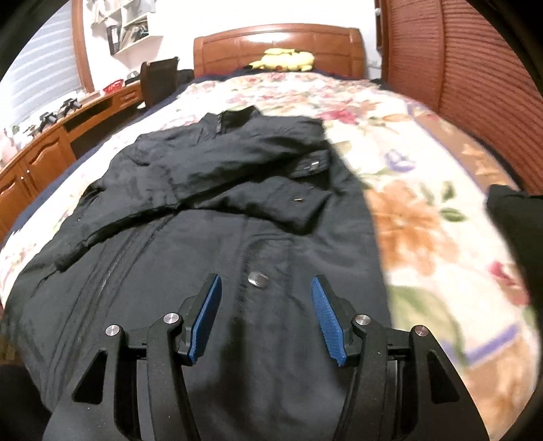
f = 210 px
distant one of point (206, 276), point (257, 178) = point (257, 178)
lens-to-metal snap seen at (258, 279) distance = 17 centimetres
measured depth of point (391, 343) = 6 centimetres
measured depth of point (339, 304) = 9 centimetres
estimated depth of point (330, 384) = 10 centimetres
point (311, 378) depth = 11 centimetres
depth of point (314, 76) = 114 centimetres
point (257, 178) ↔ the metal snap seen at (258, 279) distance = 14 centimetres
